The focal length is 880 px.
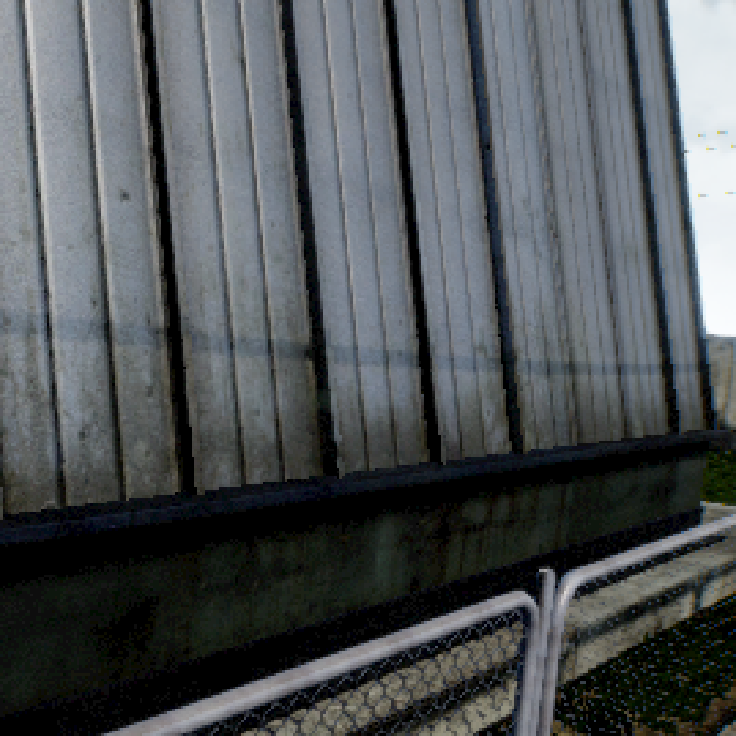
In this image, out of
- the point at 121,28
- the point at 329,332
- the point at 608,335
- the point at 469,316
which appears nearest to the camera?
the point at 121,28

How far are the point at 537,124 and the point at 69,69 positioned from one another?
6.38 meters

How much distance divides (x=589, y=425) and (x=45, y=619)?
7.26 m

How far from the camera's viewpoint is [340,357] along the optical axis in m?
6.93

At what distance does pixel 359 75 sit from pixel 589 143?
15.3 feet

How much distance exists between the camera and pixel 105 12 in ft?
17.9

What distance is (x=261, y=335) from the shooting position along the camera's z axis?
245 inches

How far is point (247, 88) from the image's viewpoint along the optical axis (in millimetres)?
6465

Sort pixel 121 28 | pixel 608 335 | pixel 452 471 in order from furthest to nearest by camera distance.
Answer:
pixel 608 335 → pixel 452 471 → pixel 121 28

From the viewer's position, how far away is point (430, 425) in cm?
775

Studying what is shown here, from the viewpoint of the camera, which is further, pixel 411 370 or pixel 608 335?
pixel 608 335

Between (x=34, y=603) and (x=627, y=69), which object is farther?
(x=627, y=69)

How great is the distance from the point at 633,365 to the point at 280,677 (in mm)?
10006

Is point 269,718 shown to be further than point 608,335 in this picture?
No

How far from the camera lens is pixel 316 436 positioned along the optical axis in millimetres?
6562

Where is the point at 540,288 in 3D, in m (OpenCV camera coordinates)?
(1.73, -0.81, 9.92)

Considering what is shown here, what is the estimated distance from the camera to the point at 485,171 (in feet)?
30.1

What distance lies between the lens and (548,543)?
9.78 metres

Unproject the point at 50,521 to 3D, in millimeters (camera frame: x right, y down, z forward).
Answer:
(-1674, 805, 4329)

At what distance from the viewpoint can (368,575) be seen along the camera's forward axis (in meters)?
7.12

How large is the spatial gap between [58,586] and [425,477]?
339 cm

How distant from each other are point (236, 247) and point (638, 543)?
7720mm

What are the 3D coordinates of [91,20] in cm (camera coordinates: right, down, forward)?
(-174, -215, 535)
